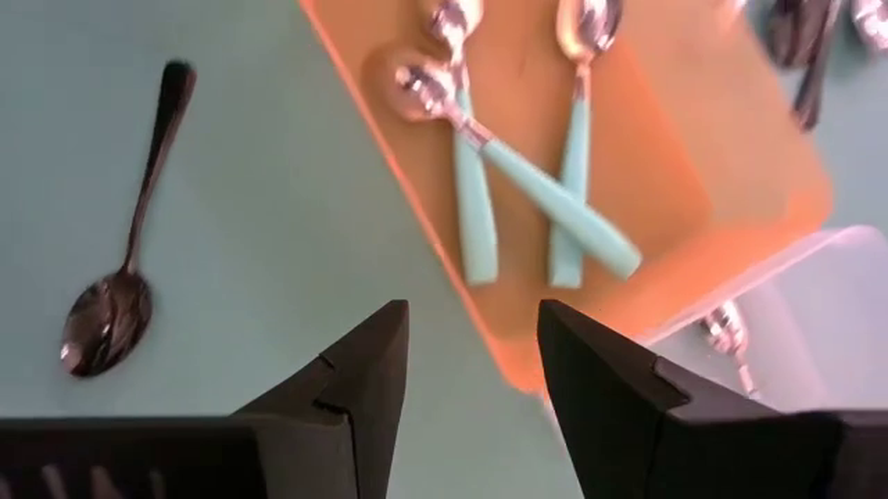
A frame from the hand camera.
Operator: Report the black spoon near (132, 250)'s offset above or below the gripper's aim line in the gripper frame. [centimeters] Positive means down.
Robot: 3.0
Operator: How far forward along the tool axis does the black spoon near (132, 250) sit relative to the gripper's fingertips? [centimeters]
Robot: 13.2
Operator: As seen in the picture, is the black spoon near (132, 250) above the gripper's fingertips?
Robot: yes
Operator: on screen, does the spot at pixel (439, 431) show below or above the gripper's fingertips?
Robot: below
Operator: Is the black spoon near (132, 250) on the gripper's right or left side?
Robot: left
